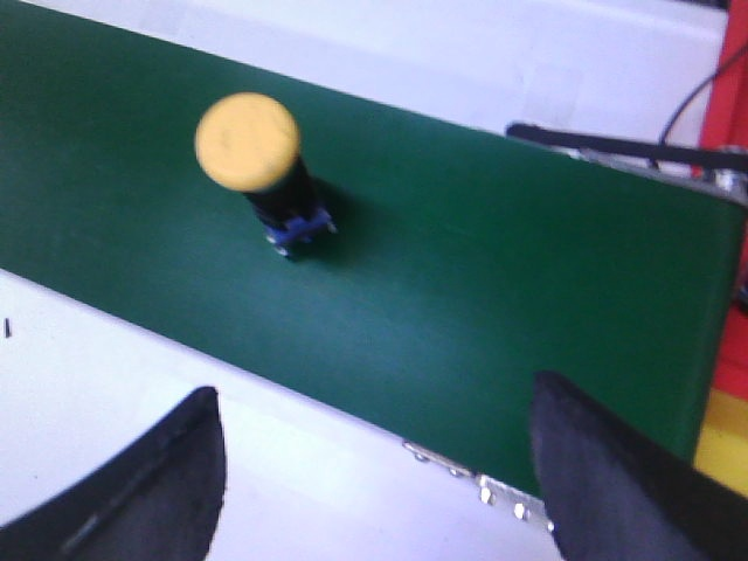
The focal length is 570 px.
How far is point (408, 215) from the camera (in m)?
0.274
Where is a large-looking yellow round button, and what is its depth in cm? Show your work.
Pixel: (248, 137)
Opposite edges: (195, 142), (299, 142)
Apparent size = 299 - 195 = 104 px
Actual size ≈ 3.5 cm
Distance = focal length · actual size / apparent size = 570 · 3.5 / 104 = 19.2 cm
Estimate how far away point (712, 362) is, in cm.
24.2
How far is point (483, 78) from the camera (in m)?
0.372
